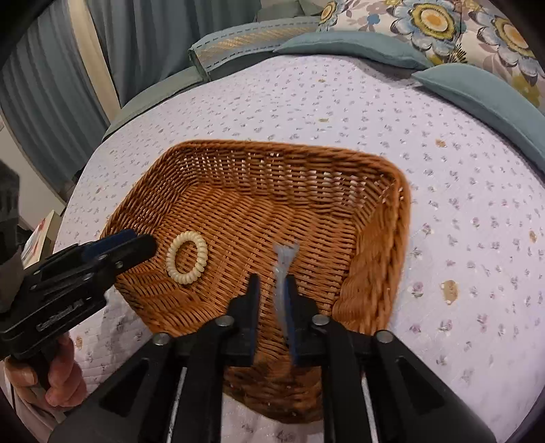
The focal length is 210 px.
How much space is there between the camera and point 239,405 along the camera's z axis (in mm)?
122

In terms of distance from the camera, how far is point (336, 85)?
41.3 centimetres

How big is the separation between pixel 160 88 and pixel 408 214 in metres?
1.617

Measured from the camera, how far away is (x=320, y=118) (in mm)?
348

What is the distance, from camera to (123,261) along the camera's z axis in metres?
0.116

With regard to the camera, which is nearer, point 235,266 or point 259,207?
point 235,266

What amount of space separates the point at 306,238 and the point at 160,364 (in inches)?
6.07

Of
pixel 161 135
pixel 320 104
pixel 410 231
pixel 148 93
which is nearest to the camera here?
pixel 410 231

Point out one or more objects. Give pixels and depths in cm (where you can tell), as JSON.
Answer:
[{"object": "hair tie", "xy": [187, 257]}, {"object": "pale blue hair clip", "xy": [284, 269]}, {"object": "brown wicker basket", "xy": [272, 144], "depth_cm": 19.2}]

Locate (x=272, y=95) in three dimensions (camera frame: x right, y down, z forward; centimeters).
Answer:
(0.3, -31.7, 43.6)

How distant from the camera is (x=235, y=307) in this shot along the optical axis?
0.089m

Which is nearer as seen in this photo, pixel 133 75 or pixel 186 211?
pixel 186 211

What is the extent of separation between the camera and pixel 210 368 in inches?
2.07

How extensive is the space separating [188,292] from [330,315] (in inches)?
4.98

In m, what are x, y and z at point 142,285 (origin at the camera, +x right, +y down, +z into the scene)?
(-0.116, 0.052, 0.157)

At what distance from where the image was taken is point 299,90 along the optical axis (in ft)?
1.436

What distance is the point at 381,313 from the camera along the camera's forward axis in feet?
0.295

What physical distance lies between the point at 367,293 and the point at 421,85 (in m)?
0.585
